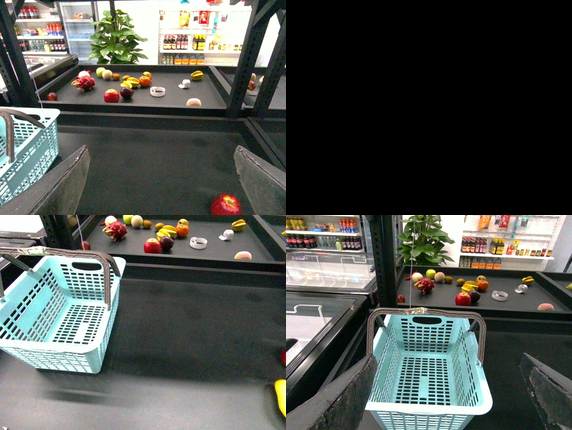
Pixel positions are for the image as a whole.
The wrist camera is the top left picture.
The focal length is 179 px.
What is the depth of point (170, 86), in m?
1.24
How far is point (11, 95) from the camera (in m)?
0.85
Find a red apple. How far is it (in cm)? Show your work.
Position in the image: (225, 205)
Endpoints: (211, 204), (240, 204)
Apparent size = 240 − 211 = 29 px
Physical size ≈ 7.1 cm
Distance = focal length × physical size ÷ apparent size = 179 × 7.1 ÷ 29 = 43.8 cm
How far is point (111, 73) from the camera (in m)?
1.36
